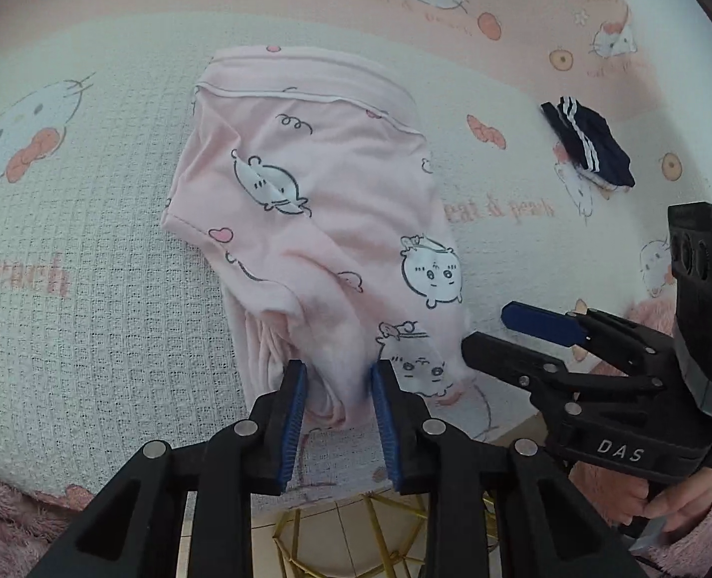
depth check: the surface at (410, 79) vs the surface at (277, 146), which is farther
the surface at (410, 79)
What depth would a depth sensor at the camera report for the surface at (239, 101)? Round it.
13 cm
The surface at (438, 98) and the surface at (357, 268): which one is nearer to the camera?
the surface at (357, 268)
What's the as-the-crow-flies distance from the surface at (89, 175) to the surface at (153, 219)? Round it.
6 cm
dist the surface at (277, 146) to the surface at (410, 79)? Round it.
18 cm
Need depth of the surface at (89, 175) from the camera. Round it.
12 cm
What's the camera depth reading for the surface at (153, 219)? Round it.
13 cm
